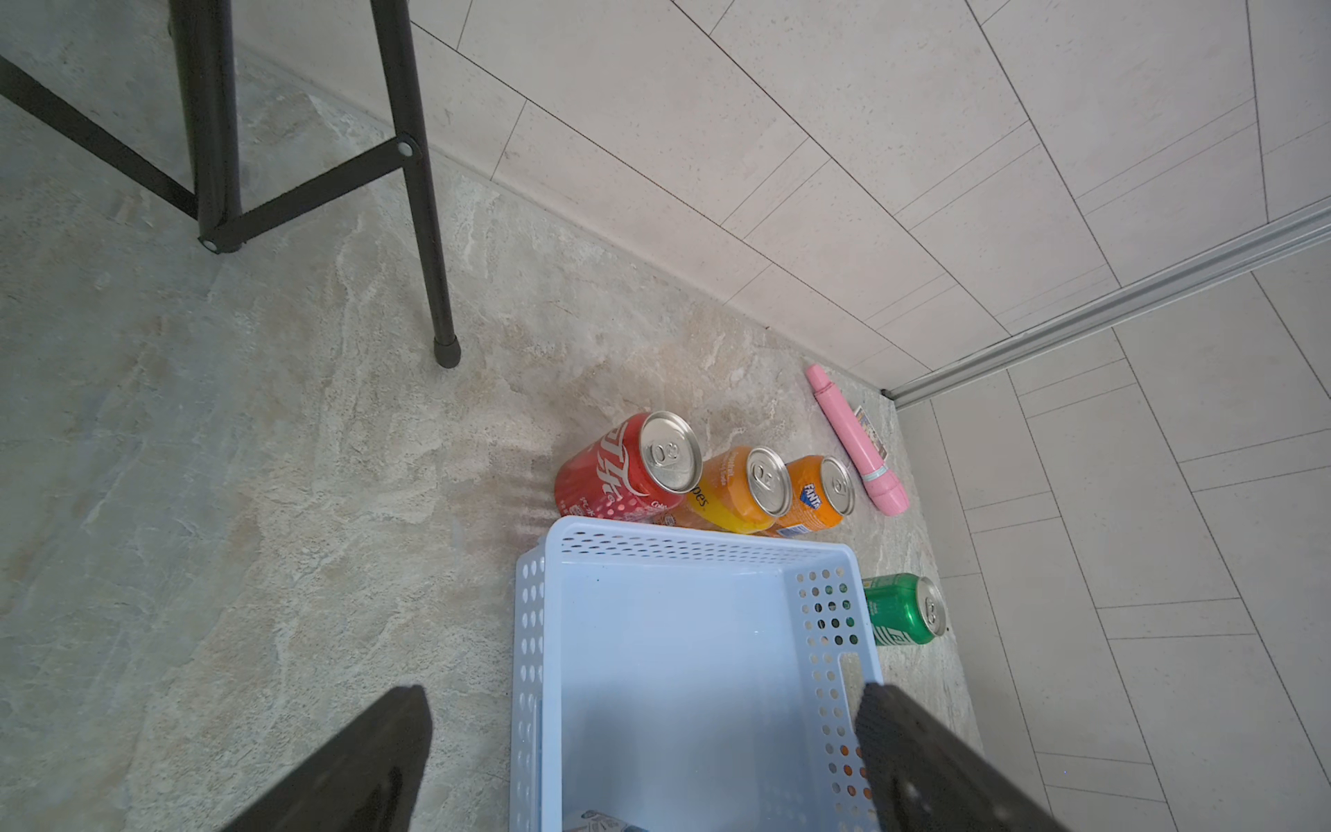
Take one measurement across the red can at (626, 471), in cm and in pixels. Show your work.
Physical size ≈ 5.9 cm
Edge pixels: (603, 437), (655, 514)
Size in pixels = √((655 - 603)² + (514 - 437)²) = 93 px
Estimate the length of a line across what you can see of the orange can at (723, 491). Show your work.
Physical size ≈ 5.8 cm
Edge pixels: (720, 530), (728, 450)
Size in pixels = √((728 - 720)² + (530 - 450)²) = 80 px
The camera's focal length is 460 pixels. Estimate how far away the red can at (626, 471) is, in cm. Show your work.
Distance = focal length · physical size / size in pixels = 460 · 5.9 / 93 = 29.2 cm
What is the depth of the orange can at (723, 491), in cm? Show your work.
Distance = focal length · physical size / size in pixels = 460 · 5.8 / 80 = 33.4 cm
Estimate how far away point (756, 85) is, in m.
0.398
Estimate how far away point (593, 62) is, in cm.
37.4
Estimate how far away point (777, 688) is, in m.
0.444
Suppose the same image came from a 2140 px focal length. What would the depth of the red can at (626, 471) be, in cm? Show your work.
Distance = focal length · physical size / size in pixels = 2140 · 5.9 / 93 = 135.8 cm
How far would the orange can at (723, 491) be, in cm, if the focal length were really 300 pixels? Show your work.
Distance = focal length · physical size / size in pixels = 300 · 5.8 / 80 = 21.8 cm
